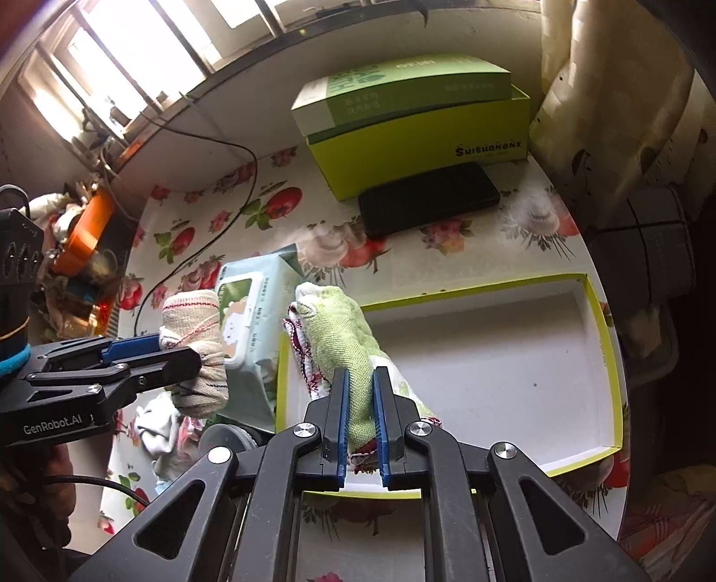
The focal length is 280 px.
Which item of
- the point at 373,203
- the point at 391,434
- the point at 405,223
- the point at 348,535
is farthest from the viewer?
the point at 373,203

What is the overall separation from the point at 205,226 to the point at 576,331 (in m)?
0.580

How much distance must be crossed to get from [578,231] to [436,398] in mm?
234

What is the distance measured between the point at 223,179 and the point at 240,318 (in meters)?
0.432

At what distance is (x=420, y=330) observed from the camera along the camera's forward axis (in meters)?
0.240

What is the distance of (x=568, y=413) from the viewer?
164 millimetres

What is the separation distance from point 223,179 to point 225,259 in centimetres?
24.8

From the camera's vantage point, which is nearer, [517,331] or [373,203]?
[517,331]

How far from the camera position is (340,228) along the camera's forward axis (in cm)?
32.9

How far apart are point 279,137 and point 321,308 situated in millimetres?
437

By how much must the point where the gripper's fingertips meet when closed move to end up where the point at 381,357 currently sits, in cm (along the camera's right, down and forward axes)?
(1.0, -1.1, 0.1)

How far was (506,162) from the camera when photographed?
294 mm

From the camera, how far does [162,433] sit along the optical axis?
0.753 feet

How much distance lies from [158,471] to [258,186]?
0.478m

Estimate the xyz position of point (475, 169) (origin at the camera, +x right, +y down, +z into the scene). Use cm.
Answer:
(14.6, -16.7, 29.0)

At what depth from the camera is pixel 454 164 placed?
30.2 cm

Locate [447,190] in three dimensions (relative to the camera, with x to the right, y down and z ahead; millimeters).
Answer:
(105, -133, 290)

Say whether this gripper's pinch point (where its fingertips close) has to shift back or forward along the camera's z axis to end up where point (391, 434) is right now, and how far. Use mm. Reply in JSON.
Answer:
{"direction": "back", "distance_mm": 52}

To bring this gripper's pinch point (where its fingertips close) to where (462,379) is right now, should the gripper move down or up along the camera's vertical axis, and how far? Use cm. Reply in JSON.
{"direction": "down", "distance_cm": 2.5}

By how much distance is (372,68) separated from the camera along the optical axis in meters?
0.256

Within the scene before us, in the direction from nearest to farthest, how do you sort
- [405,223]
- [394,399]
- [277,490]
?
[277,490], [394,399], [405,223]

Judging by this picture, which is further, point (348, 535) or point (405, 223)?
point (405, 223)

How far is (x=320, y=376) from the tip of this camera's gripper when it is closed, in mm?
23

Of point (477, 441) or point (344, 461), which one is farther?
point (477, 441)

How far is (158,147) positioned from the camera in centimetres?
39.1

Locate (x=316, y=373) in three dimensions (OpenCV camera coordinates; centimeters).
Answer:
(-2.2, 3.7, 14.4)

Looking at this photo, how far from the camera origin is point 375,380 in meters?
0.112
